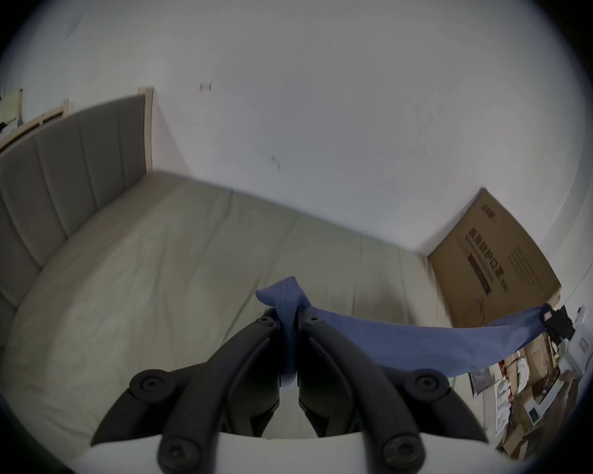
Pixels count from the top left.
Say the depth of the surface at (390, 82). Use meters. 0.427 meters
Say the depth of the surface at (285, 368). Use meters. 0.091 meters
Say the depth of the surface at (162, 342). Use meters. 0.273 meters
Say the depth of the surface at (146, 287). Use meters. 0.335 meters
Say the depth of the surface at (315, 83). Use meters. 0.468 meters
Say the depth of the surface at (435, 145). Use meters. 0.537 meters
